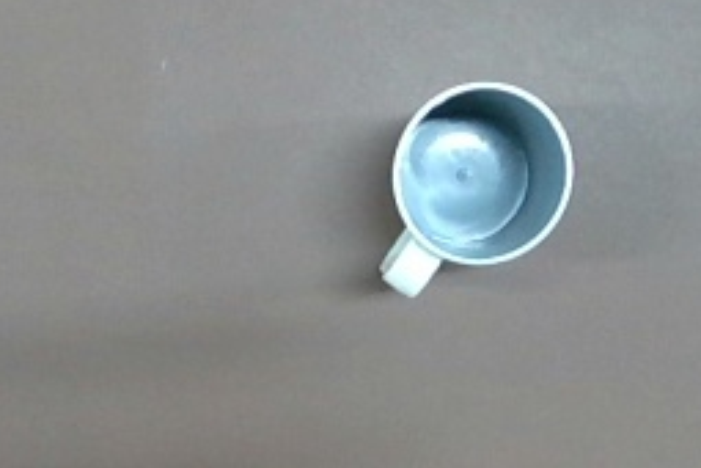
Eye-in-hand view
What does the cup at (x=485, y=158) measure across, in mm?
94 mm wide.
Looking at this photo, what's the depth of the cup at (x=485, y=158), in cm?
Close to 58.2 cm.
